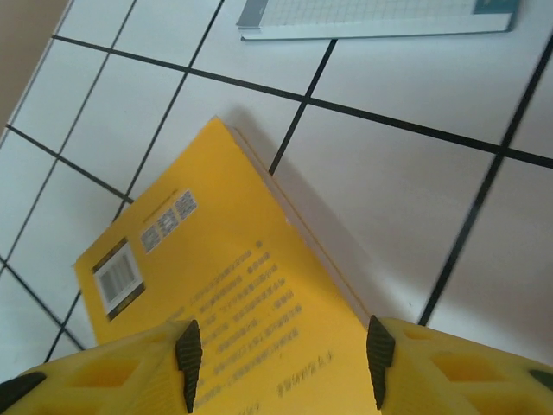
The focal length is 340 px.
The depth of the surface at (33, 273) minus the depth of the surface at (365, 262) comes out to 10.8 centimeters.
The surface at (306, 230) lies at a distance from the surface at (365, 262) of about 3.2 centimeters.
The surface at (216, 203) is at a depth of 18.1 centimeters.
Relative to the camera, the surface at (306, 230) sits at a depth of 16.9 centimeters.
